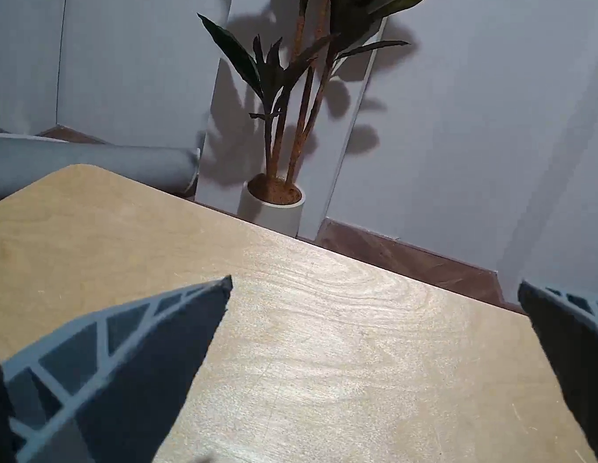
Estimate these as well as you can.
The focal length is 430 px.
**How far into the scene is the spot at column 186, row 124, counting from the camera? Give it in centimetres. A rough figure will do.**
~179 cm.

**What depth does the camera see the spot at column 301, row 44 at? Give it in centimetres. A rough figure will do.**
~130 cm.

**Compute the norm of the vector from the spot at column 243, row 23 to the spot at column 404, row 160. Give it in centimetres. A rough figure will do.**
~79 cm.

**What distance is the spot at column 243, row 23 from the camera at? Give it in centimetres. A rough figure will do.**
~137 cm.

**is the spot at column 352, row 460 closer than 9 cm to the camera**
No.

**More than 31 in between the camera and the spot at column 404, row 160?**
Yes.

